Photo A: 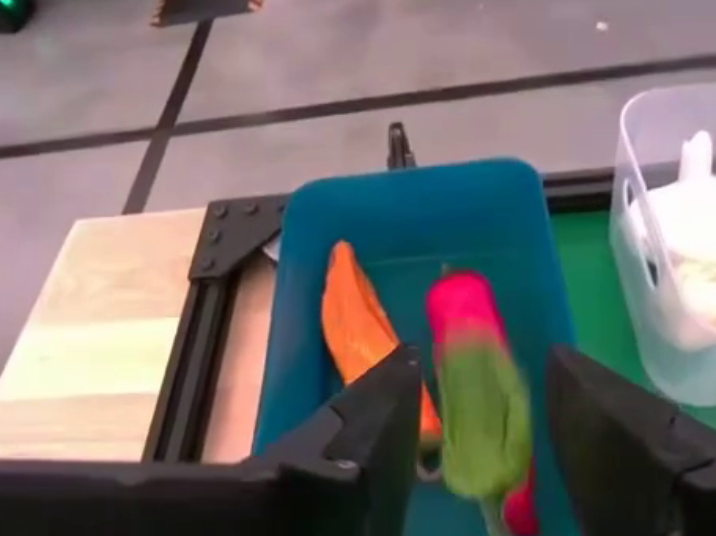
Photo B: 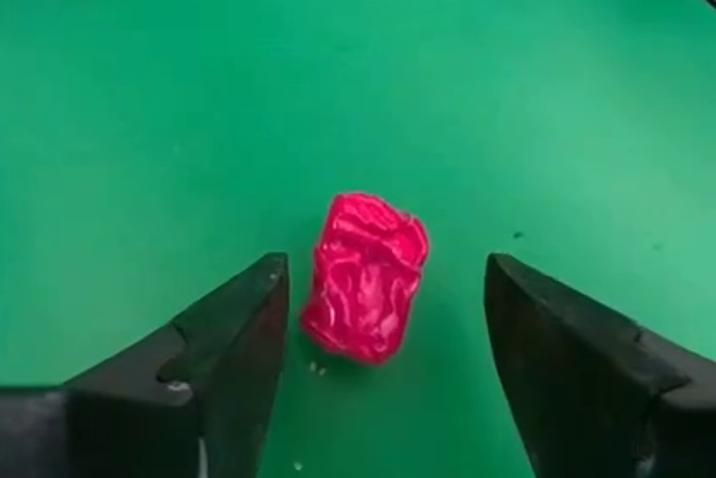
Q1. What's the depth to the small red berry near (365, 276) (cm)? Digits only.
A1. 10.5

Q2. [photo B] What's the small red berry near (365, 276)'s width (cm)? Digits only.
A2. 2.0

